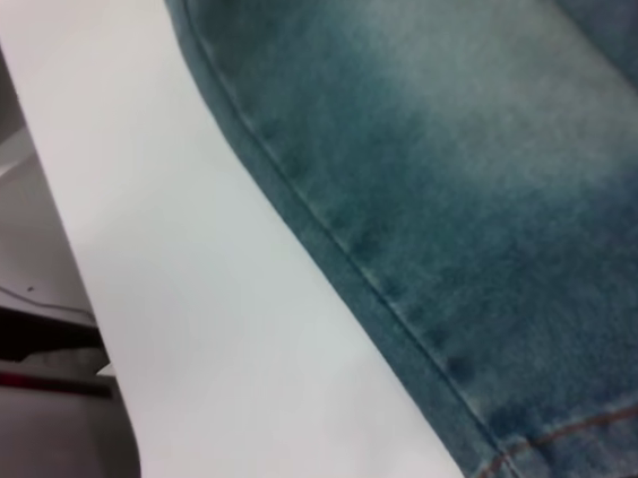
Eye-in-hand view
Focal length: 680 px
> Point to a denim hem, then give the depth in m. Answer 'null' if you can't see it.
<316, 227>, 0.283 m
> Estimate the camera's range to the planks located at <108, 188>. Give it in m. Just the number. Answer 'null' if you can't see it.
null
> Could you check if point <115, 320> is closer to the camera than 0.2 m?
No.
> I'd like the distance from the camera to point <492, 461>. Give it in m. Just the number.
0.236
